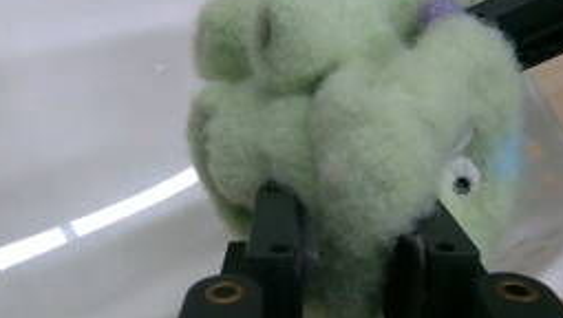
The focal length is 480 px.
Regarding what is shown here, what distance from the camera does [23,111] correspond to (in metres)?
0.186

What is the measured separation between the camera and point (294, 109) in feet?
0.304

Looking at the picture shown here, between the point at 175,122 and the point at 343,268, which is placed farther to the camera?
the point at 175,122

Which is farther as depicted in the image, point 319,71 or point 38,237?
point 38,237

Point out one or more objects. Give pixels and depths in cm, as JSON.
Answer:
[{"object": "plush toy", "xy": [354, 124], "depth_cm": 8.1}, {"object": "basket floor", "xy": [56, 138], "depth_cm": 18.7}]

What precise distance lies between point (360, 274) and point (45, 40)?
0.573ft

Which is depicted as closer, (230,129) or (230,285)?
(230,285)

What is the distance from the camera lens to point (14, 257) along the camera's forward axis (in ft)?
0.538

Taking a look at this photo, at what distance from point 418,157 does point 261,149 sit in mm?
31

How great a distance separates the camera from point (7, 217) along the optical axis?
168 millimetres

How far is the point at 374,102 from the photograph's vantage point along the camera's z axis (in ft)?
0.266

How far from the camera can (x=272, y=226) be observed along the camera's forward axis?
0.267 ft

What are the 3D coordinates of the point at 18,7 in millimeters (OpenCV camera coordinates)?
(-107, -62, 203)

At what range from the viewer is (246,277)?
7.1cm

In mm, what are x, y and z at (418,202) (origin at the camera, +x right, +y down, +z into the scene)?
(23, 7, 80)

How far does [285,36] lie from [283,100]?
12 millimetres

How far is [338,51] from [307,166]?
0.075 feet

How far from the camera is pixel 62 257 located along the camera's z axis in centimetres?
17.0
